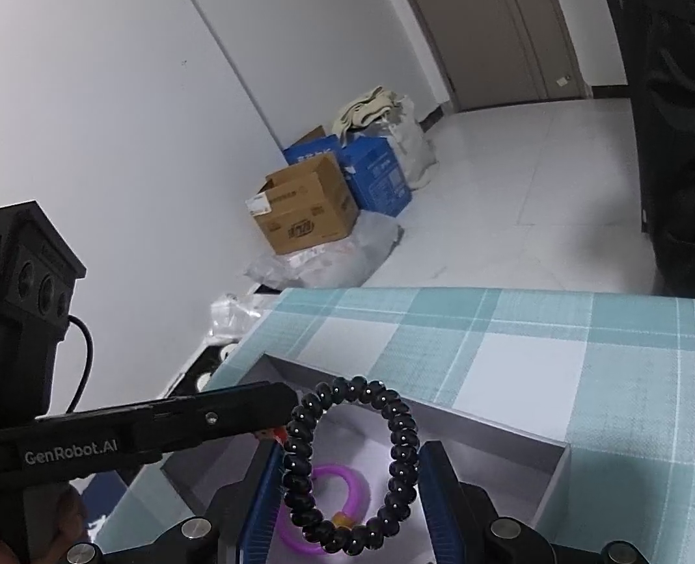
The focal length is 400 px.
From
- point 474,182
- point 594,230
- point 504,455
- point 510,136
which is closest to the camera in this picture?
point 504,455

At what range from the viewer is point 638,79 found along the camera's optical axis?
1.053 ft

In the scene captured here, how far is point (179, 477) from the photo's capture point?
0.19 meters

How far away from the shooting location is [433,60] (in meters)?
2.16

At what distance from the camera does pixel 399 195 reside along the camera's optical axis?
1.44 m

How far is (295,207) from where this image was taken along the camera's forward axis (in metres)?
1.15

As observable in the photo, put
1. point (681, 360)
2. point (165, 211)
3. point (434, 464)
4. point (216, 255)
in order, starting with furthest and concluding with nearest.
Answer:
point (216, 255) → point (165, 211) → point (681, 360) → point (434, 464)

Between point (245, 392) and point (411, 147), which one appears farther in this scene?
point (411, 147)

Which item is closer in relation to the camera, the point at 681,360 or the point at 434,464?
the point at 434,464

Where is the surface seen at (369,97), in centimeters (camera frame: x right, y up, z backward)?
(7.9, 68.7, -136.8)

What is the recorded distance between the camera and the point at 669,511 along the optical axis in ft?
0.37

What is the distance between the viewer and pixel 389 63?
6.346ft

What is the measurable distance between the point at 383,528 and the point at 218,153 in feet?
4.12

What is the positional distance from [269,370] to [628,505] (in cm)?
21.3

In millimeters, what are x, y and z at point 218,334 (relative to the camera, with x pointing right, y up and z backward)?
(-380, -149, -1137)

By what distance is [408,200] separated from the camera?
58.84 inches

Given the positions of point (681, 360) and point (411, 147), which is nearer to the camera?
point (681, 360)

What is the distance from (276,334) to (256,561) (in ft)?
0.97

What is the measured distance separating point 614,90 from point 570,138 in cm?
73.5

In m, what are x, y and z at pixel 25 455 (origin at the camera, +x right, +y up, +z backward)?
(-0.099, -0.047, -0.083)

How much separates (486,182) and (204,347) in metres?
1.13

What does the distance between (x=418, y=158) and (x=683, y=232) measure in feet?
4.42

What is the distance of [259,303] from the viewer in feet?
3.71
